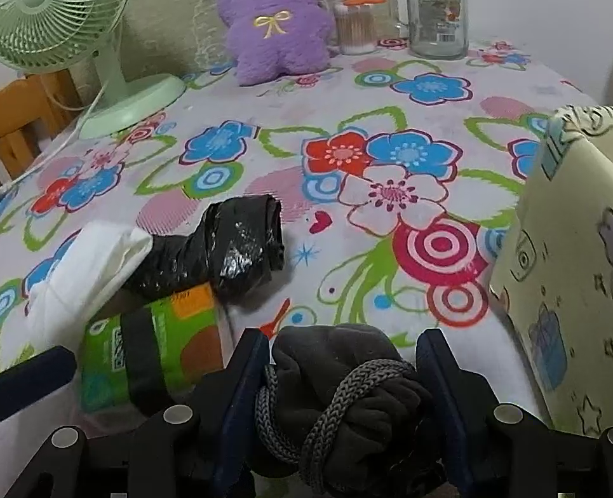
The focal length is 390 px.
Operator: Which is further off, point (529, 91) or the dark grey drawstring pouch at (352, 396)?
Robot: Point (529, 91).
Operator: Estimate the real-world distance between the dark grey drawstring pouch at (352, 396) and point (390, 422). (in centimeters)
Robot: Approx. 1.2 cm.
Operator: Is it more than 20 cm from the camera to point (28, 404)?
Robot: Nope.
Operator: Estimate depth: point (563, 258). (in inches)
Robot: Approx. 3.9 in.
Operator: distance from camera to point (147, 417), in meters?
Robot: Approx. 0.146 m.
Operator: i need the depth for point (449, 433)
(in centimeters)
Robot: Approx. 7.6 cm.
